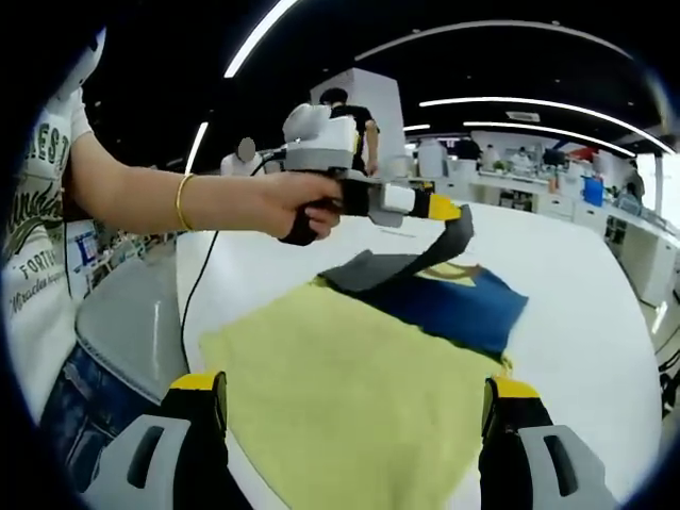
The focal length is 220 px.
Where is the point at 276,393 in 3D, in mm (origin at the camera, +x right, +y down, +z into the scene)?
(-69, 144, 199)

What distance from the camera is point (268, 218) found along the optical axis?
0.641 ft

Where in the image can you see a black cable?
(196, 284)

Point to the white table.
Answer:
(595, 309)

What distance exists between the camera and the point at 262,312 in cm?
35.0

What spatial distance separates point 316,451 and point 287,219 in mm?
209

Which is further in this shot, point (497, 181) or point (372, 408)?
point (497, 181)

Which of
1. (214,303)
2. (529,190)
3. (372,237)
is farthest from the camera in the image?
(529,190)

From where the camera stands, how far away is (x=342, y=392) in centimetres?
19.4

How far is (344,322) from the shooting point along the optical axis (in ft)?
0.985

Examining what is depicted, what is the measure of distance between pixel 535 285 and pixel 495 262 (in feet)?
0.369

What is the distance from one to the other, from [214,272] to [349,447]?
0.572 meters

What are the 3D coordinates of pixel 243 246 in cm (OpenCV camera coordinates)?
(-34.4, -3.5, 75.2)

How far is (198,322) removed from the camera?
0.344 metres

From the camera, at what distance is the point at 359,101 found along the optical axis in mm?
2554

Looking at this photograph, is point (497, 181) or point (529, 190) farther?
point (497, 181)

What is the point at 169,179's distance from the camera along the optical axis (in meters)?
0.164

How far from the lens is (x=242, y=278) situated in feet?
1.623

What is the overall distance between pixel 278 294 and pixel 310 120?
304 millimetres
